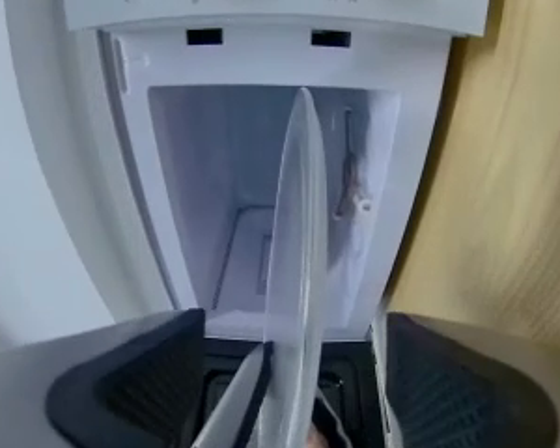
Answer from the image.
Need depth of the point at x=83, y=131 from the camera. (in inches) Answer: Roughly 27.0 in.
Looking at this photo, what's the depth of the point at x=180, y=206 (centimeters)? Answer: It's roughly 24.4 cm from the lens.
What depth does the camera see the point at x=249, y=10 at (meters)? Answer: I'd say 0.117 m.
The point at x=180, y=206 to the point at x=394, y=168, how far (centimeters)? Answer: I'd say 18.2 cm.
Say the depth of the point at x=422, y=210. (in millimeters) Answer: Close to 230 mm.
